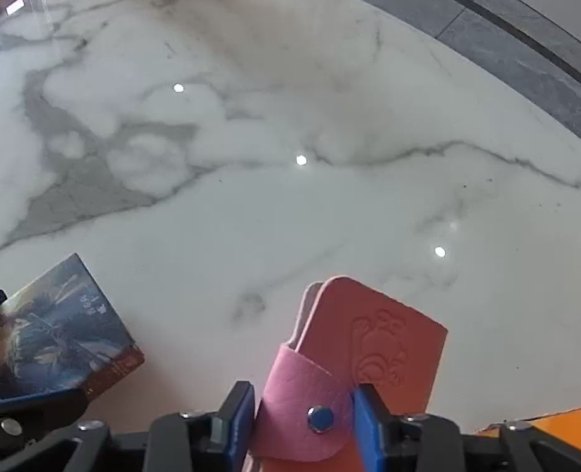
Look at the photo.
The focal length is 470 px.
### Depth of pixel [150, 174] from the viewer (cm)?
26.4

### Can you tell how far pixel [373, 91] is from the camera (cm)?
31.9

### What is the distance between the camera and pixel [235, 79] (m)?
0.307

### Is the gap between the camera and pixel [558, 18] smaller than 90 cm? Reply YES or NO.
NO

